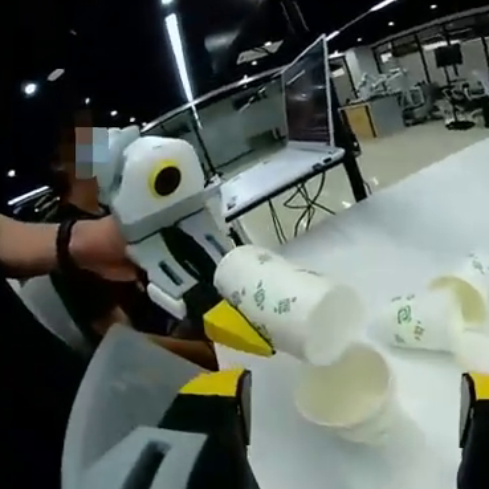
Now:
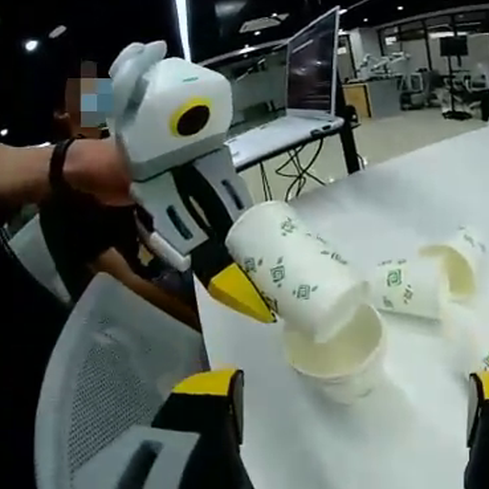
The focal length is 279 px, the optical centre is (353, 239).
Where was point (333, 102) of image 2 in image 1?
[331, 133]
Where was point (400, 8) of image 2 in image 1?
[391, 24]
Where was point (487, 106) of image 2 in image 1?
[488, 113]
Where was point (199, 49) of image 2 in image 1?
[198, 83]
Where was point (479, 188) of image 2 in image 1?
[486, 205]
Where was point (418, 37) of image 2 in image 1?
[412, 51]
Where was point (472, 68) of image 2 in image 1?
[468, 76]
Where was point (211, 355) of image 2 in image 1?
hidden
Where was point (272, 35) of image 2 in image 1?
[269, 63]
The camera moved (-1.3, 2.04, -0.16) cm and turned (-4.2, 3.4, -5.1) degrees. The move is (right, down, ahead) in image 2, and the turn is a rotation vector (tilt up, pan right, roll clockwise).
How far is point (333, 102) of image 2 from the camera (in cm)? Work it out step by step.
Match in image 1: (331, 133)
Lens distortion: too large to triangulate
Depth ~ 49.0 cm
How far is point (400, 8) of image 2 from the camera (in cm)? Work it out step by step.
Match in image 1: (391, 24)
Lens distortion: too large to triangulate
Depth ~ 422.4 cm
